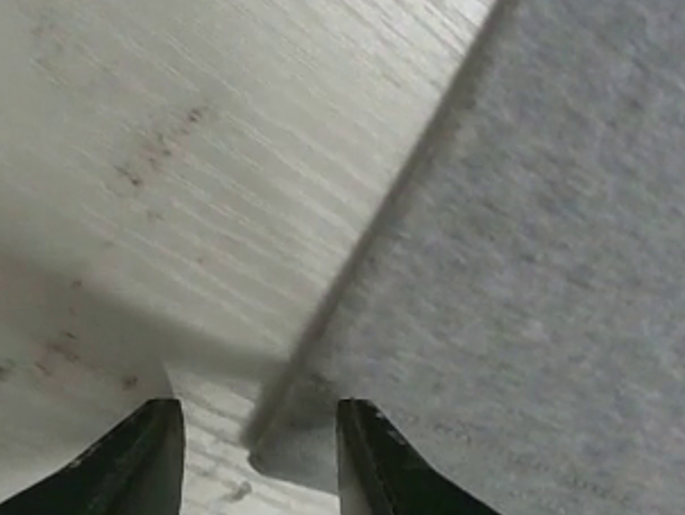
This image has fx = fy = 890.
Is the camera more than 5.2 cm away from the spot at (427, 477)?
yes
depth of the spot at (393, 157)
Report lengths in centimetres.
14.9 cm or so.
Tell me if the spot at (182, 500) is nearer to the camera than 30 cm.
yes
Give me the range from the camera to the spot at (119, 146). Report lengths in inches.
The depth is 5.2 in.
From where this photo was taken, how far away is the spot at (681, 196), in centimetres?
Its depth is about 17.1 cm.
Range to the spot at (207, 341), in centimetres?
About 14.8 cm.
